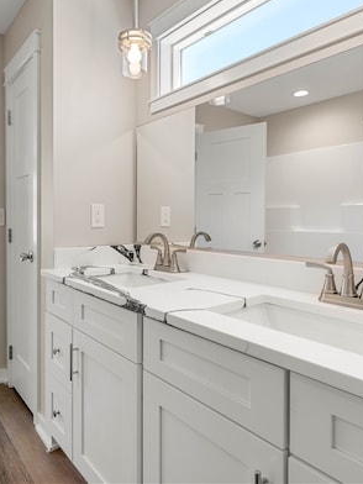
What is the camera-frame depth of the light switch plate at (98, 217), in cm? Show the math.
Opposite edges: (98, 203), (97, 228)
Actual size parallel to the image plane ~ 13.9 cm
Apparent size = sqrt((98 - 97)**2 + (228 - 203)**2) = 25 px
Focal length ~ 340 px
Depth = focal length * actual size / apparent size = 340 * 13.9 / 25 = 189.0 cm
